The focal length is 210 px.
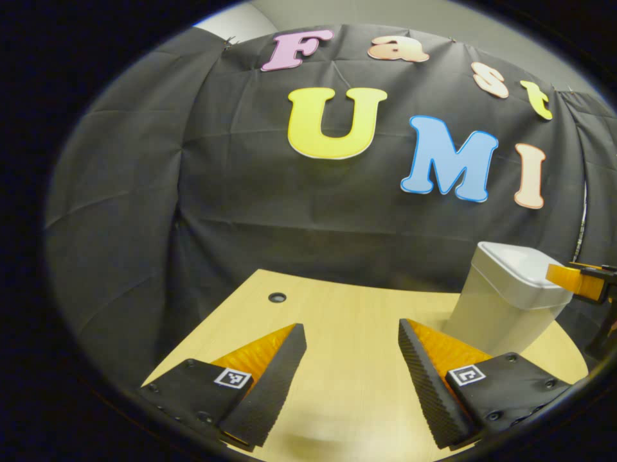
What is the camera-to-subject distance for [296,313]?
20.99 inches

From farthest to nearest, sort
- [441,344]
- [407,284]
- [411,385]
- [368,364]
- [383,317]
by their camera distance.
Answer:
[407,284] → [383,317] → [368,364] → [411,385] → [441,344]

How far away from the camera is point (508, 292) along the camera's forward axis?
0.19 meters

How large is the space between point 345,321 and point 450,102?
93.6 cm

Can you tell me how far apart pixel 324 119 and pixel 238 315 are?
2.503ft

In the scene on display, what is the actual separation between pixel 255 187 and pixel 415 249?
0.66 m

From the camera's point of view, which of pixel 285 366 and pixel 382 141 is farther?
pixel 382 141

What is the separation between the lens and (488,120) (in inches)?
17.56

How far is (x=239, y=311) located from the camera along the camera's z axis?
52.3cm

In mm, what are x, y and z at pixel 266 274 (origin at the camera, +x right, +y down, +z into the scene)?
(-161, 183, 740)

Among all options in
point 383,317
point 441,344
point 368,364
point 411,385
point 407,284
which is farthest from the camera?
point 407,284

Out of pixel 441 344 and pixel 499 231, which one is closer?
pixel 441 344

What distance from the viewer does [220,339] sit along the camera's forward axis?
0.40 m

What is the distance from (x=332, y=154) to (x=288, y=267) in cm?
51.0

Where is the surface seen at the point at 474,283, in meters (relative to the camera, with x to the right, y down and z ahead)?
(0.339, 0.125, 0.310)

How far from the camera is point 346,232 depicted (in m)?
0.72

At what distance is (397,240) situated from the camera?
2.238 ft

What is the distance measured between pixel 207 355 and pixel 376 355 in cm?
39.1

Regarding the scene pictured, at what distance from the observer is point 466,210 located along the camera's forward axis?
1.937 feet

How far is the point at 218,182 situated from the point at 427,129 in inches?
32.79

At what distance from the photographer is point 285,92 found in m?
0.64

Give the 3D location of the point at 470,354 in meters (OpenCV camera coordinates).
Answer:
(0.082, 0.076, 0.064)

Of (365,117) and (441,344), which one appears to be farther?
(365,117)
